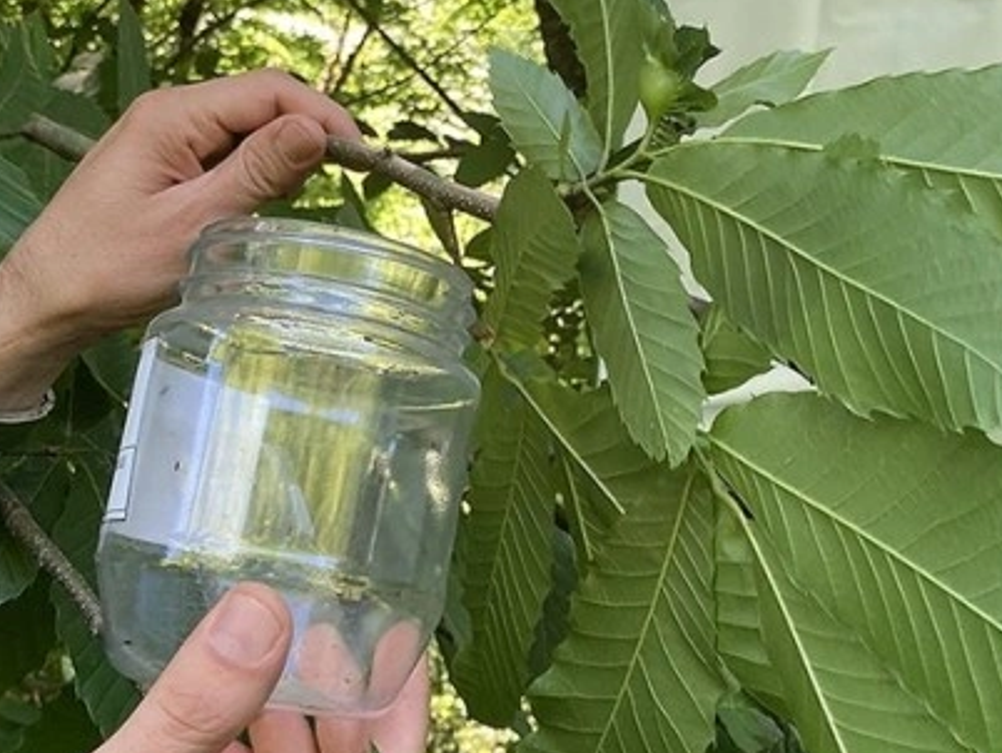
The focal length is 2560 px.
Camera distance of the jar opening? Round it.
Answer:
Roughly 73 cm.
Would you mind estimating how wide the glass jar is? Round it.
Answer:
Roughly 10 cm.
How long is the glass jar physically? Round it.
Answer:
Roughly 14 cm.
